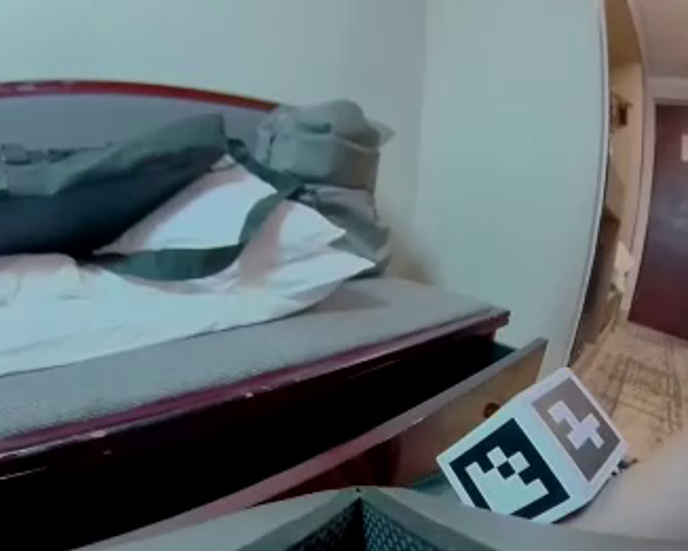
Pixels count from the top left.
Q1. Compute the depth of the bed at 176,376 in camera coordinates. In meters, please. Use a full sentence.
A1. The bed at 176,376 is at a depth of 0.247 m.

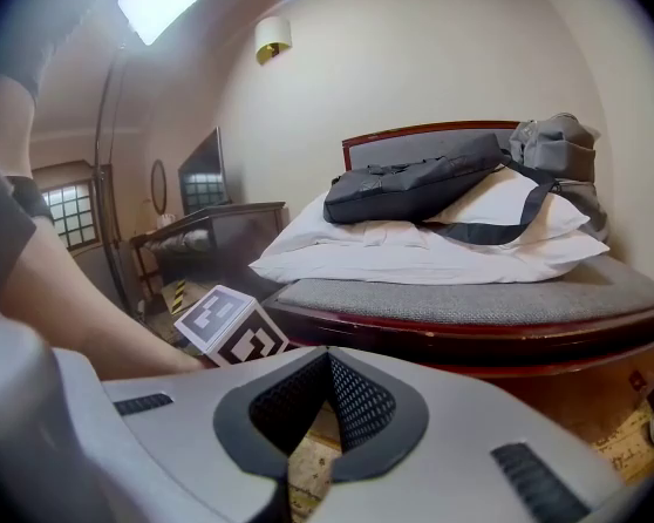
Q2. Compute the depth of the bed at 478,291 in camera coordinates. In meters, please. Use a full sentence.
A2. The bed at 478,291 is at a depth of 0.218 m.

